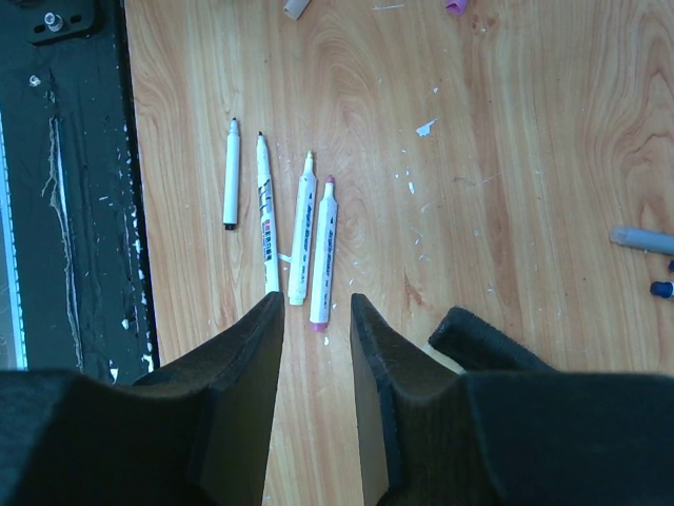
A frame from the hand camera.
Q1. Suppose you drive the end effector forward by 20 centimetres. Would you still come up short of the frosted marker @ column 298, row 278? Yes or no?
A1. no

Q2. I need the approach-axis distance from the fingertips to the blue-tipped marker @ column 663, row 289. Give it in cm. Reply in plain English.
A2. Along where the gripper points, the separation between its tips and the blue-tipped marker @ column 663, row 289 is 6.2 centimetres.

Q3. To grab the frosted marker @ column 298, row 278, do I steer left or right? Reply in plain English.
A3. The frosted marker @ column 298, row 278 lies to the gripper's left.

Q4. do i go right to grab the blue-tipped marker @ column 663, row 289? Yes or no?
A4. yes

